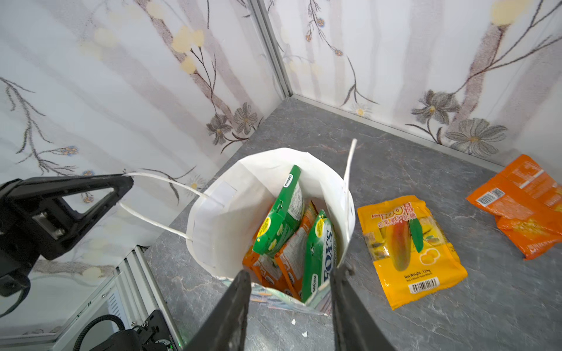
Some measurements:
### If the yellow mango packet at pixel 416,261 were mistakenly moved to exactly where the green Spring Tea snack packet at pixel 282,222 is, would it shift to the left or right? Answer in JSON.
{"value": "left"}

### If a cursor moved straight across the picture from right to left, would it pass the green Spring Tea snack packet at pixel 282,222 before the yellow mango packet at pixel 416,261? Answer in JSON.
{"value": "no"}

